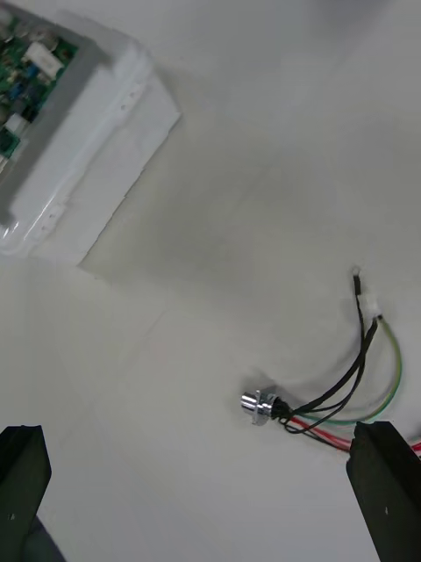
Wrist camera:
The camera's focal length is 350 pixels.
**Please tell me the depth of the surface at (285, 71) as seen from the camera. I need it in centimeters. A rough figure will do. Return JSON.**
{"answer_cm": 40}

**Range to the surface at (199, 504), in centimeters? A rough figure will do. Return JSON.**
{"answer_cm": 34}

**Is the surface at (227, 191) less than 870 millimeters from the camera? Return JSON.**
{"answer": true}

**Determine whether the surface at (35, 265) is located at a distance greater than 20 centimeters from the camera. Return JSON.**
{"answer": true}

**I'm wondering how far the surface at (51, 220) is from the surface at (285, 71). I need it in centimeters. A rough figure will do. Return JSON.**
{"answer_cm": 31}

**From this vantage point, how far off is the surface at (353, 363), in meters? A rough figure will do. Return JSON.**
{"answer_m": 0.32}

